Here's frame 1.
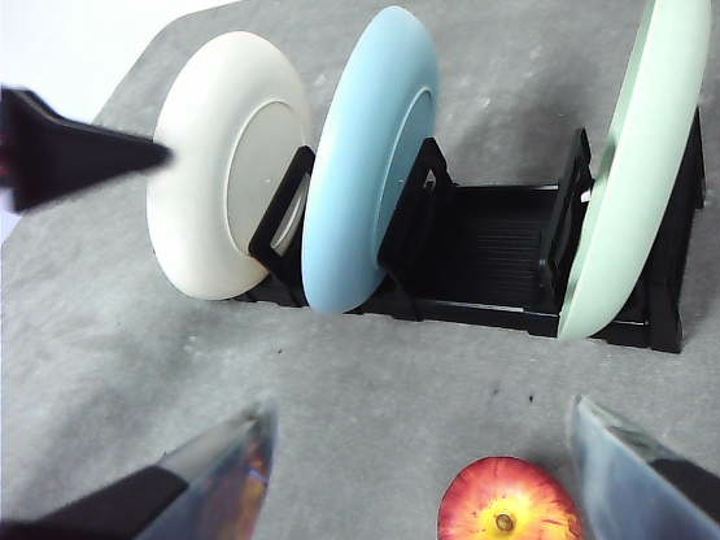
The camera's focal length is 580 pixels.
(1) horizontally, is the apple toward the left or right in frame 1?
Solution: Right
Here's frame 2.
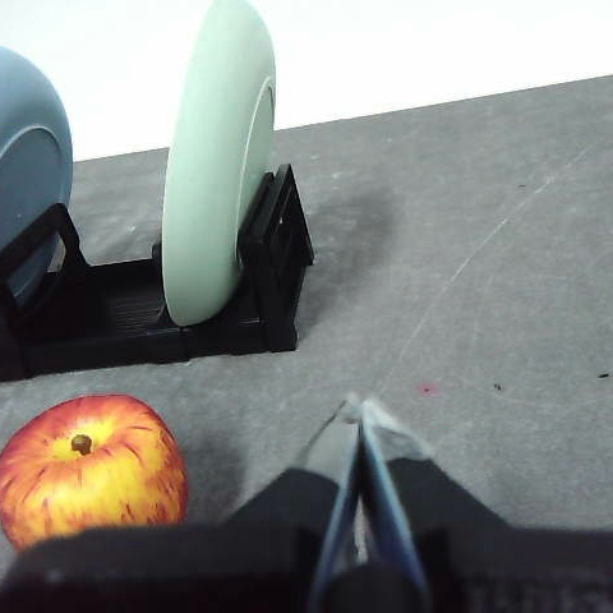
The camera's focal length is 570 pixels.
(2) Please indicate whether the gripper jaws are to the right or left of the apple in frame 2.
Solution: Right
